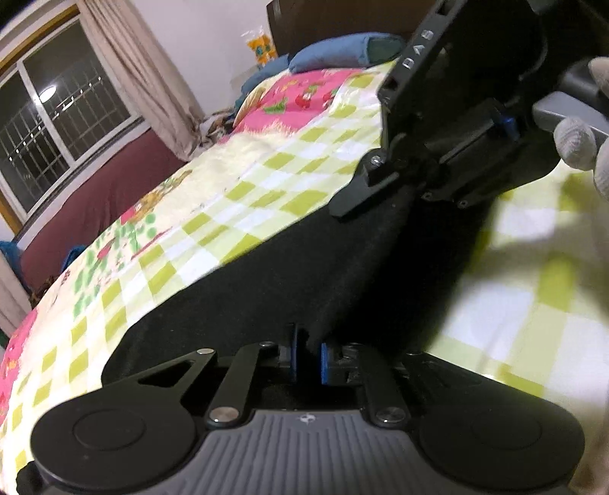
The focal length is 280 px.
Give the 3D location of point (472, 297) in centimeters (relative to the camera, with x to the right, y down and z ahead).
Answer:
(11.8, 2.5, 17.2)

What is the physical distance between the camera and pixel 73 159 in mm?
1512

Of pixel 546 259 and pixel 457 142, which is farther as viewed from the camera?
pixel 546 259

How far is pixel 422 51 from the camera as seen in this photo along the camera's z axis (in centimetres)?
9.9

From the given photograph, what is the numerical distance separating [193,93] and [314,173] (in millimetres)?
1921

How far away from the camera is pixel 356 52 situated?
595 millimetres

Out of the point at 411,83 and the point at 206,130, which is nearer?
the point at 411,83

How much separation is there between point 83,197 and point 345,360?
6.914 ft

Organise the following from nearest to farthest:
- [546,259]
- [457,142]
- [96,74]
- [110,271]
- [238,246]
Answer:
[457,142] → [546,259] → [238,246] → [110,271] → [96,74]

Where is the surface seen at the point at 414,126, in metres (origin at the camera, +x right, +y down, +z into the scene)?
(0.058, -0.071, 0.130)

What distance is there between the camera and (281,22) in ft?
3.218

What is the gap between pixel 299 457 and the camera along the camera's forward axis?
0.149ft

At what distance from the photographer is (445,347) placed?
0.516 feet

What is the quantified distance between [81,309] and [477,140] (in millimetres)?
696

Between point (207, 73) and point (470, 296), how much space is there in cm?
228.7

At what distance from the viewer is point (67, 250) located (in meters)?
1.449

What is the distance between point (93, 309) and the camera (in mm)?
445
